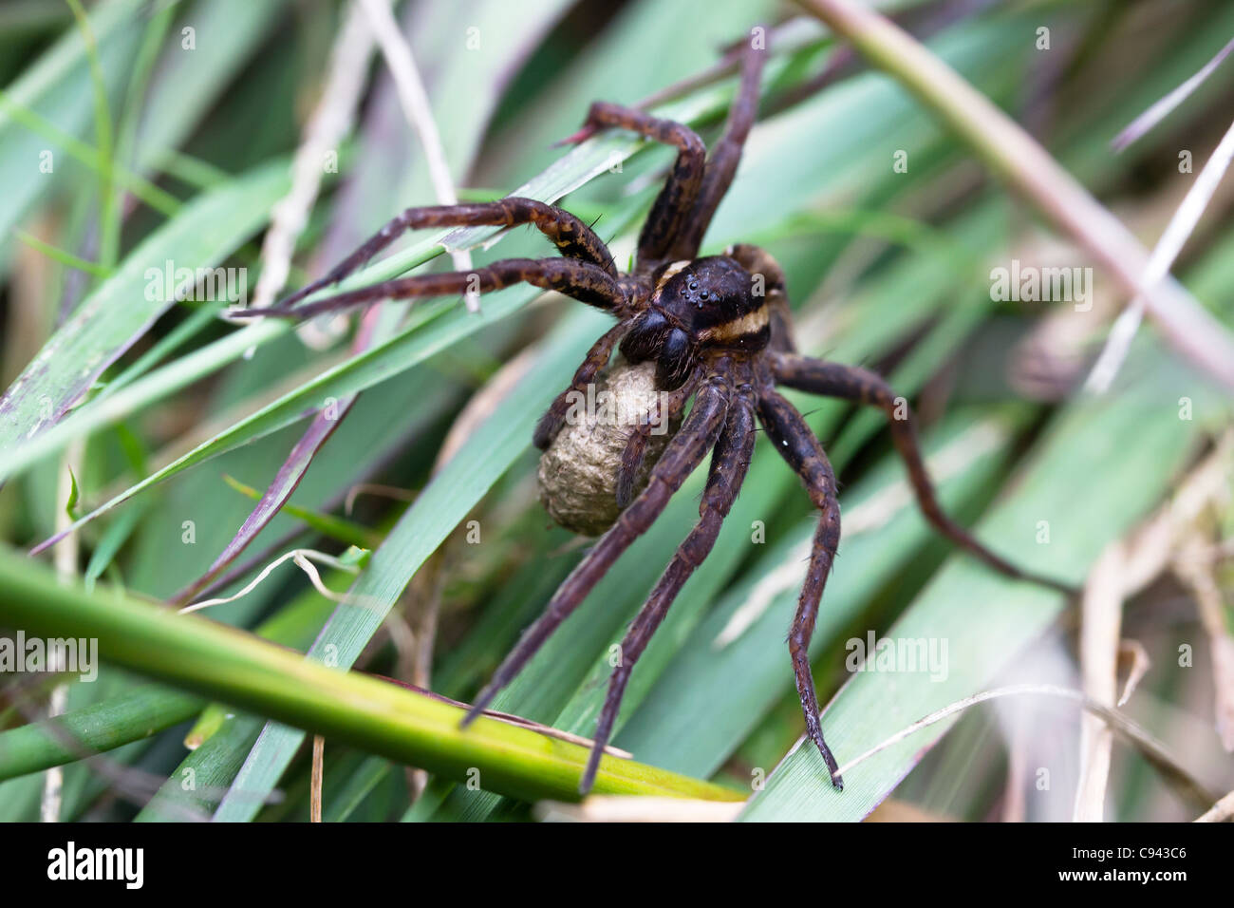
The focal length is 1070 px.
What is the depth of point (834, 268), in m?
0.09
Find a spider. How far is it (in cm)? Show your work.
Pixel: (694, 364)
Edge pixels: (564, 141), (842, 784)
Apparent size = √((842 - 564)² + (784 - 141)²) = 701 px
Actual size ≈ 4.5 cm
Depth = focal length × actual size / apparent size = 1070 × 4.5 / 701 = 6.9 cm
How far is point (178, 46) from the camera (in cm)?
8.6
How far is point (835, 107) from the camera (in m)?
0.09
